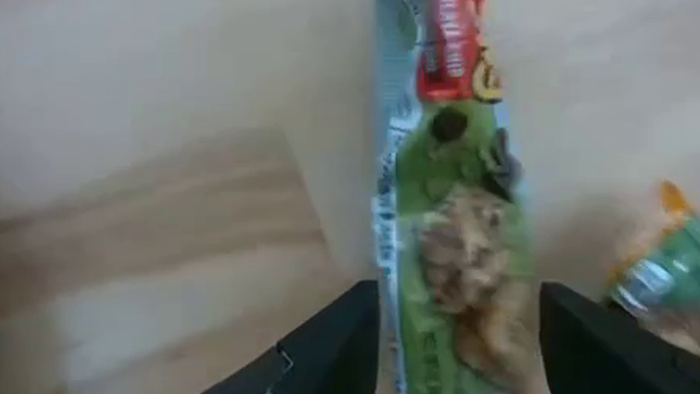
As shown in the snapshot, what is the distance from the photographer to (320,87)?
13.0 cm

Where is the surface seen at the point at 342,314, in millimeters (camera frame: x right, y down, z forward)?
(-1, 20, 88)

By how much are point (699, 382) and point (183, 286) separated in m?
0.114

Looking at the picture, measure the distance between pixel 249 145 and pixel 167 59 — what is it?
2.9 cm

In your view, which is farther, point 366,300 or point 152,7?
point 152,7

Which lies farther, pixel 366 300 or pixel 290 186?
pixel 290 186

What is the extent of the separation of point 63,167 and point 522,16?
12.1 centimetres

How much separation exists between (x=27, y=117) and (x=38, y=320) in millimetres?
51

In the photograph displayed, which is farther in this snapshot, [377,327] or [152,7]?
[152,7]

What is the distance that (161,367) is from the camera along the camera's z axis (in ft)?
0.443

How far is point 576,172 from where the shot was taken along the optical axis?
12.7 centimetres

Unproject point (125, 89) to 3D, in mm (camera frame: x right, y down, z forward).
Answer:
(-54, -26, 133)

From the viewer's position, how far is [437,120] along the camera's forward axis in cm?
10.6

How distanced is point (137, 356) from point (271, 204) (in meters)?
0.052

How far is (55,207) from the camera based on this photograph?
0.135 metres

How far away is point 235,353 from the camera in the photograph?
13.4 cm

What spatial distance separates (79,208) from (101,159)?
0.013 meters

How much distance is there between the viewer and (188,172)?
0.436 ft

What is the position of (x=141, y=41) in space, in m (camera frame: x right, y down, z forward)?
(-0.050, -0.038, 0.133)

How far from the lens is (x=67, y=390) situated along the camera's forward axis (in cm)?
13.7

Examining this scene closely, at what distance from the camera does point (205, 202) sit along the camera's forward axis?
13.3 cm
